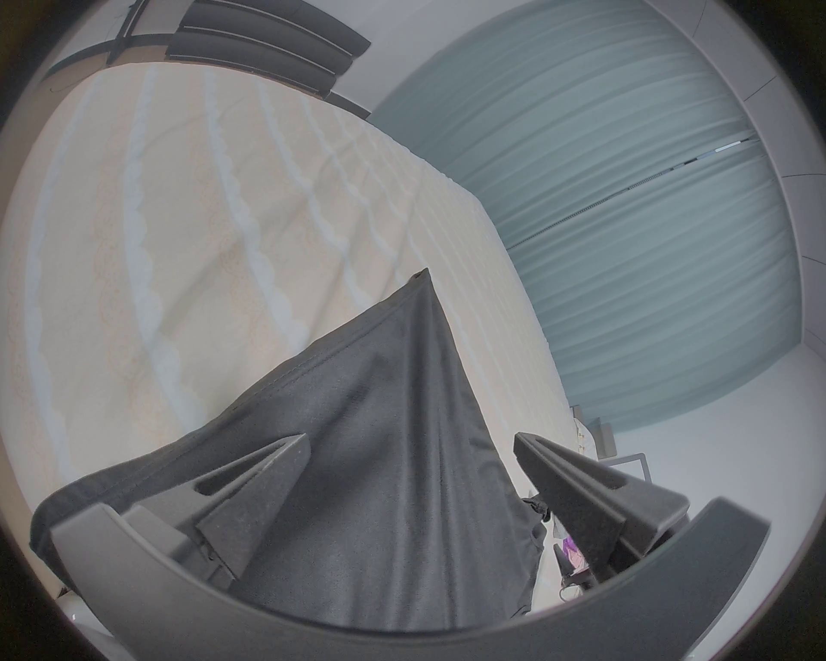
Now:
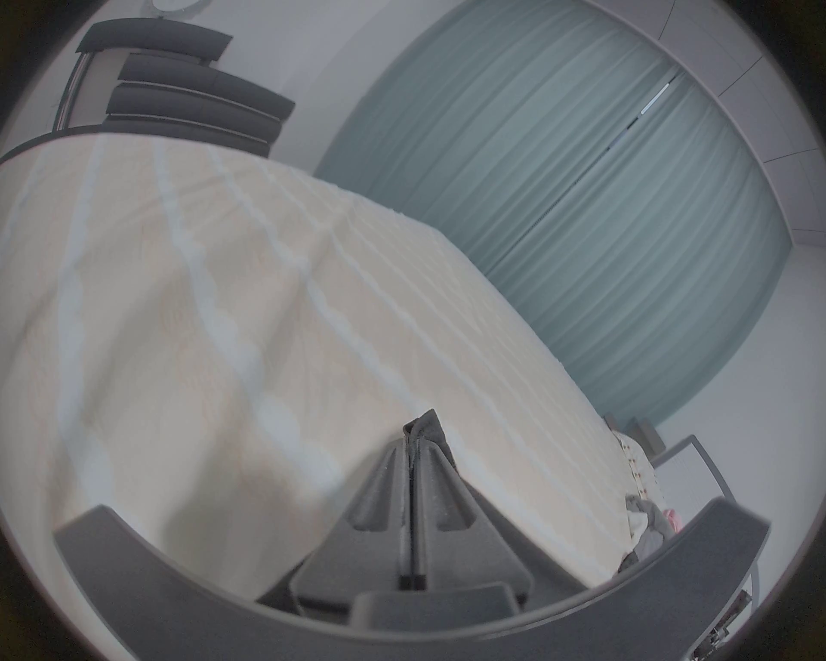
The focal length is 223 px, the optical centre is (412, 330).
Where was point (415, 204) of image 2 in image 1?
[461, 168]
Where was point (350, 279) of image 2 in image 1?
[422, 230]
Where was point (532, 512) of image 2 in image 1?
[486, 379]
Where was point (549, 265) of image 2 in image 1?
[564, 259]
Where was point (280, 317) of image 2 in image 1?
[399, 241]
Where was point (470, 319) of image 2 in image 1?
[480, 276]
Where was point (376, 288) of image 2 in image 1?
[432, 239]
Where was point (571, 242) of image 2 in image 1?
[590, 246]
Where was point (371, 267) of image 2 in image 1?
[430, 225]
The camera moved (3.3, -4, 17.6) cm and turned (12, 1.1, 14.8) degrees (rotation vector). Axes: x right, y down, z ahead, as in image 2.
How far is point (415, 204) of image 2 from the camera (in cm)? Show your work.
Same point in image 1: (461, 168)
Lens distortion: too large to triangulate
Estimated depth ≈ 136.4 cm
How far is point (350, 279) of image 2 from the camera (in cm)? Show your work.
Same point in image 1: (422, 230)
Lens distortion: small
Corrected for the turn = (422, 230) rotated by (-12, -1.1, -14.8) degrees = (399, 283)
Disparity in x = 399 − 350 = 49 px
Pixels from centre = 399 − 412 = -13 px
Depth = (focal length × move right − pixels from centre × move ahead) ÷ disparity = (223 × 3.3 − (-13) × 17.6) ÷ 49 = (735.9 − (-228.8)) ÷ 49 = 964.7 ÷ 49 = 19.7 cm
